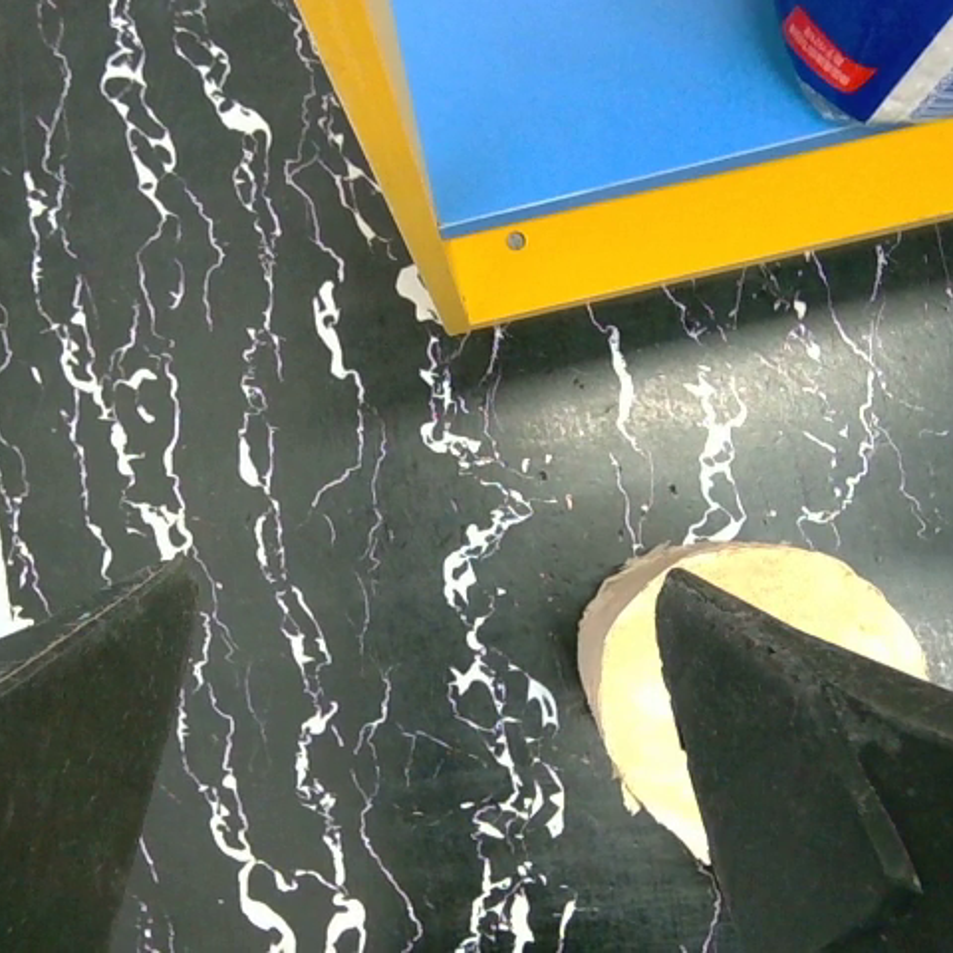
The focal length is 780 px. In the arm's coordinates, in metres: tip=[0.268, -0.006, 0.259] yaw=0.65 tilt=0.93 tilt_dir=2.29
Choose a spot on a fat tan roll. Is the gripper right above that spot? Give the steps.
Fat tan roll: pixel (805, 586)
Spot straight below the gripper: (477, 547)
Offset right in the image ≈ 0.121 m
Offset up in the image ≈ -0.010 m
Image right, in the arm's axes = (cos(yaw), sin(yaw)) = (cos(0.65), sin(0.65)) = (0.796, 0.605)
Image up, in the arm's axes = (-sin(yaw), cos(yaw)) = (-0.605, 0.796)
Move = offset right * image right + offset up * image up = 0.121 * (0.796, 0.605) + (-0.010) * (-0.605, 0.796) = (0.102, 0.065) m
New position = tip + move = (0.268, -0.006) + (0.102, 0.065) = (0.370, 0.059) m
Distance to move = sqrt(0.102^2 + 0.065^2) = 0.121 m
Lined up (within 0.02 m)? 0.121 >= 0.02, so no
